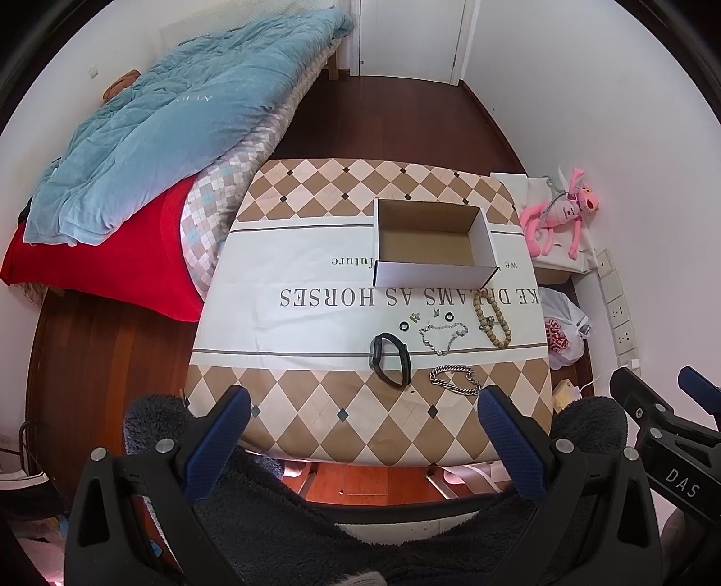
distance from the surface at (375, 146) to the surface at (244, 115) (centimetres): 91
depth of the surface at (375, 146) (centimetres): 126
direct distance the surface at (500, 126)–the surface at (518, 459) (centimetres): 188
range to the surface at (244, 115) (centimetres): 50
the surface at (402, 506) vs the surface at (586, 259) farther: surface at (586, 259)
the surface at (428, 139) or the surface at (518, 459) in front: surface at (518, 459)
the surface at (500, 126) depth value (centimetres): 130
the surface at (402, 506) → the surface at (428, 139) length (centimetres): 160
